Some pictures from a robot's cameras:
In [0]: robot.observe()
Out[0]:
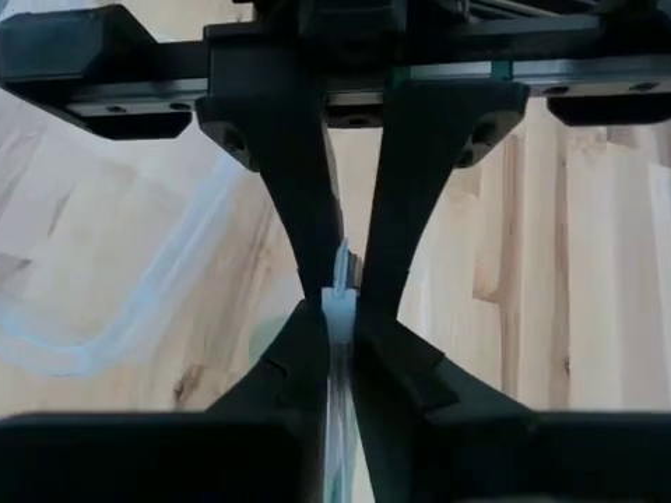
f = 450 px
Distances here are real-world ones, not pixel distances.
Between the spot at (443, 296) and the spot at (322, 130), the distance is 12 inches.
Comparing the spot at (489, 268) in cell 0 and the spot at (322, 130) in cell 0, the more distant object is the spot at (489, 268) in cell 0.
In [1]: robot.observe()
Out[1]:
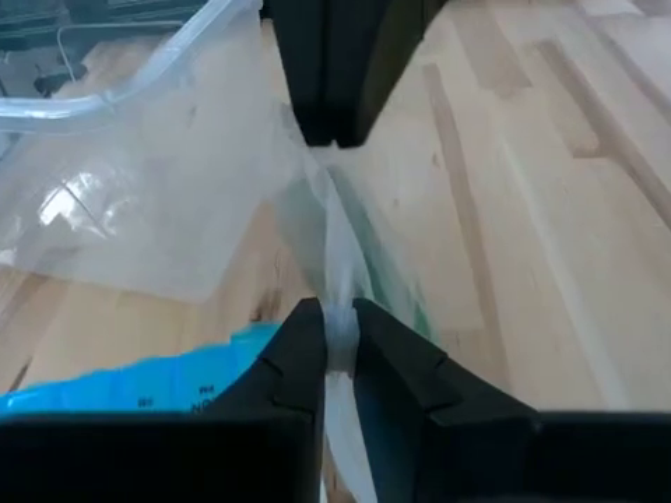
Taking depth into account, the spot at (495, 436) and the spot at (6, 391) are 12 inches apart.
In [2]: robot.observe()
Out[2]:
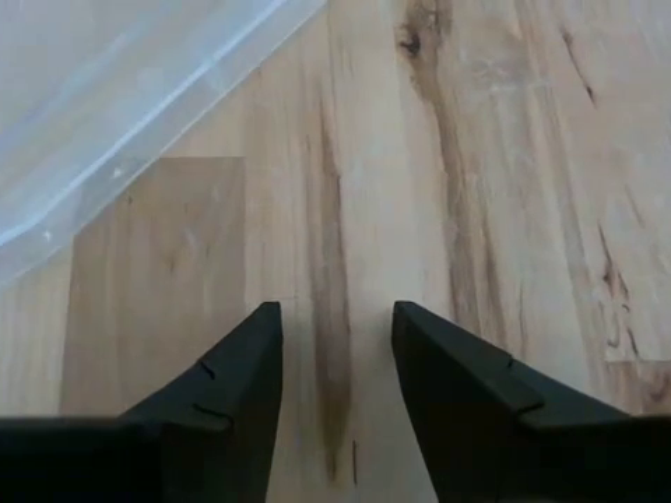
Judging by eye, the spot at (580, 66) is 6 inches from the camera.
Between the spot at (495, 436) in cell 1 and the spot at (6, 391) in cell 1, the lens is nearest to the spot at (495, 436) in cell 1.
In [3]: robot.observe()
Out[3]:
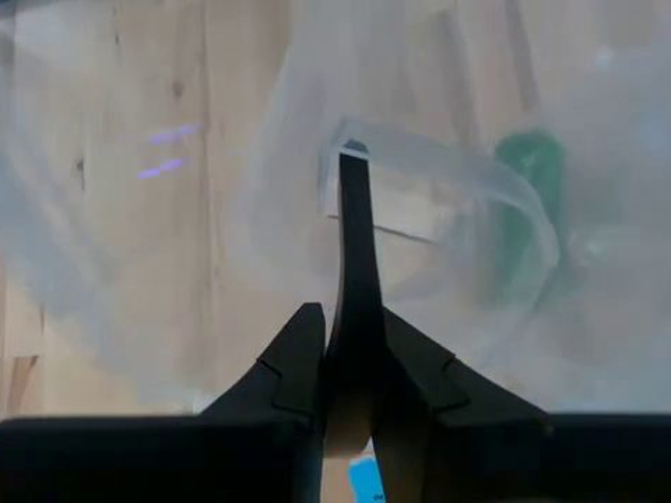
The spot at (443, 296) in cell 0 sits 16 inches from the camera.
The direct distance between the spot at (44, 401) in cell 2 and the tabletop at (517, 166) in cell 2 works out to 5 inches.
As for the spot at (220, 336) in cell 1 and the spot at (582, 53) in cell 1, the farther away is the spot at (582, 53) in cell 1.
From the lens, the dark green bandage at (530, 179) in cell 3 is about 14 inches away.
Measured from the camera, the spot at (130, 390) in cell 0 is 13 inches away.
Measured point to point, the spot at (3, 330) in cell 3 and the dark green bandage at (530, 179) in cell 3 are 19 inches apart.
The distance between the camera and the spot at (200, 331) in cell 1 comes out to 10 inches.
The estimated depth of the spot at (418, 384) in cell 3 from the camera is 3 inches.
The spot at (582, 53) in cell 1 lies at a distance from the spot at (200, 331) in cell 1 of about 16 inches.
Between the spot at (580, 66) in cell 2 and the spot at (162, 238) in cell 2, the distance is 5 inches.
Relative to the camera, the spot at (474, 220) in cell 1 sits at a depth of 12 inches.
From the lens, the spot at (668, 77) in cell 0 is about 4 inches away.
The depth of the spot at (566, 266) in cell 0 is 17 inches.
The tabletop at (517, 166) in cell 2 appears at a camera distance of 5 inches.
